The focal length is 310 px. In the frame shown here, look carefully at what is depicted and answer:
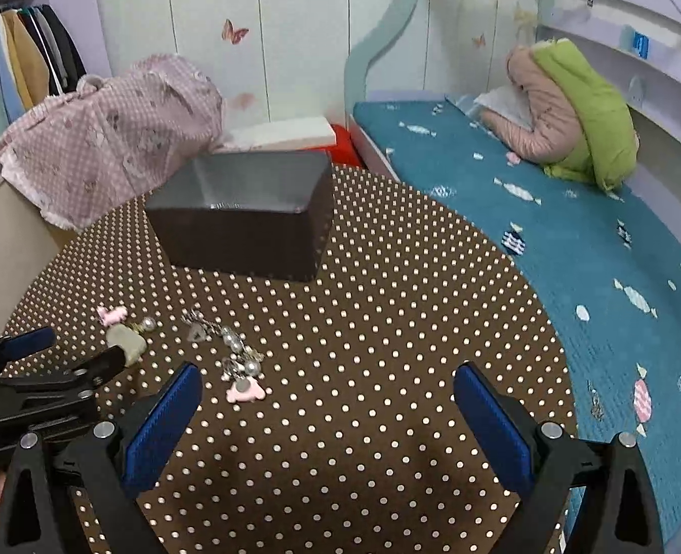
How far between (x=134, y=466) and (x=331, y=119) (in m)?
1.618

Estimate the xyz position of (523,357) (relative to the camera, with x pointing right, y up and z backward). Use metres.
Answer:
(0.132, -0.057, -0.191)

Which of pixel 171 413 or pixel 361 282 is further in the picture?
pixel 361 282

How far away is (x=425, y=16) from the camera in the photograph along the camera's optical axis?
1.072m

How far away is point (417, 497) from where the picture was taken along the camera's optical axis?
136mm

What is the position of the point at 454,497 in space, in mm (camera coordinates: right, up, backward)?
(65, -122, -134)

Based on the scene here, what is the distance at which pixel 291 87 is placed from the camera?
4.181 ft

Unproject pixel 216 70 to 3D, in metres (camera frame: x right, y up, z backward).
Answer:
(-0.557, 0.952, -1.124)

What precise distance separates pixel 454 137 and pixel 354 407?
123.4cm

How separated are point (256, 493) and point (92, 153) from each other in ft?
2.920

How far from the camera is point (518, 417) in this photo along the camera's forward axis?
7.3 cm

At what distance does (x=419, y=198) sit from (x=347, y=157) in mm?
1015

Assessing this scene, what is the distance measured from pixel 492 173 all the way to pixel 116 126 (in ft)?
3.824

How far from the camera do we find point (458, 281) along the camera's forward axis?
243mm

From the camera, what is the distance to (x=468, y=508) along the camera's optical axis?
12.8 cm

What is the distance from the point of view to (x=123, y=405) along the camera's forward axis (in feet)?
0.554

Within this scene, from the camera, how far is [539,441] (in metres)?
0.062

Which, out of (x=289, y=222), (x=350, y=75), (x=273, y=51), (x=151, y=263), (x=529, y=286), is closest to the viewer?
(x=289, y=222)

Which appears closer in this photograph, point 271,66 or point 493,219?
point 493,219

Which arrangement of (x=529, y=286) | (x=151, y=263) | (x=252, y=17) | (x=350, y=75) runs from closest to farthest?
(x=529, y=286), (x=151, y=263), (x=252, y=17), (x=350, y=75)

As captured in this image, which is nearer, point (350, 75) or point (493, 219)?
point (493, 219)

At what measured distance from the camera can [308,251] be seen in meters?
0.224

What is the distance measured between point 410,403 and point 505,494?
8.7 centimetres
